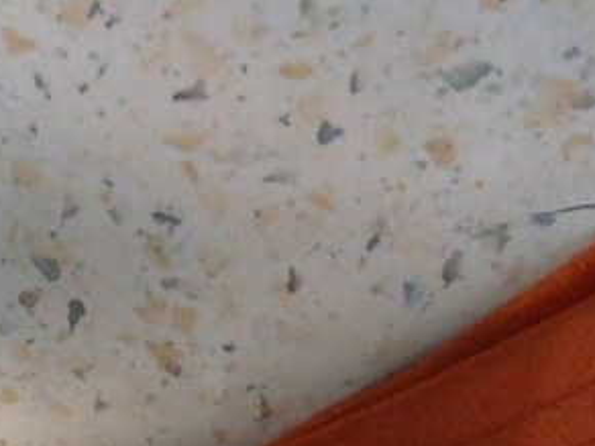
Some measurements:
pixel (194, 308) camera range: 2.9 in
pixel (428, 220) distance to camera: 3.0 in
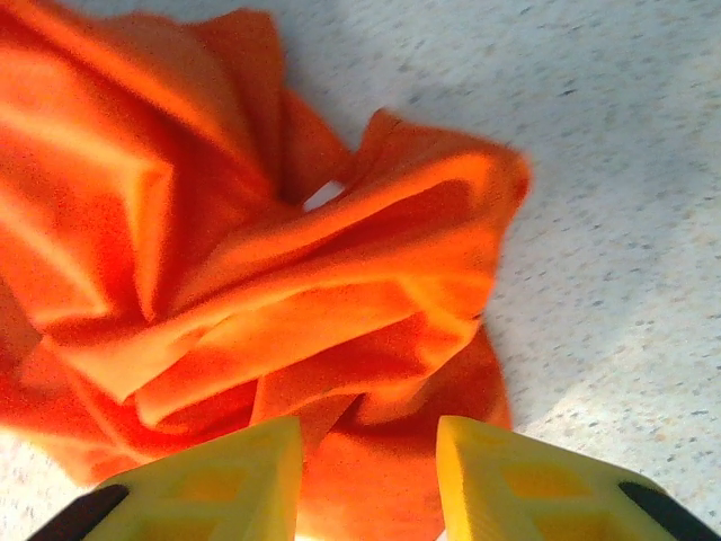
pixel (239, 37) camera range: 8.1 in
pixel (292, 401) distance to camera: 6.9 in
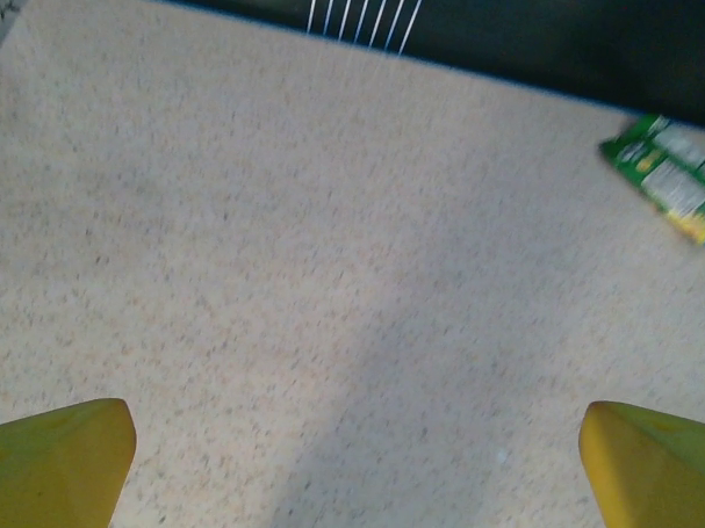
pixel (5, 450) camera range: 2.7 in
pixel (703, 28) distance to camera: 19.6 in
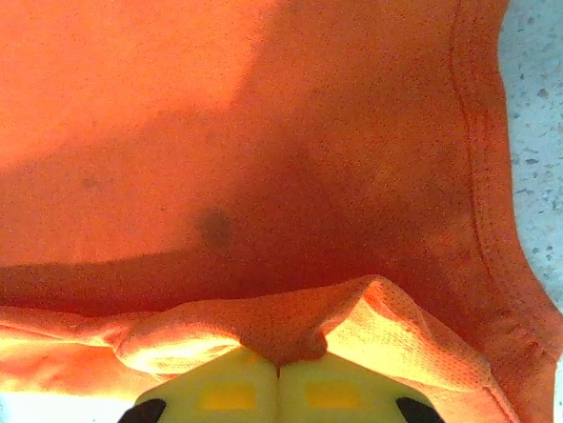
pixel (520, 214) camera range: 5.8 in
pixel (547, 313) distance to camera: 5.9 in
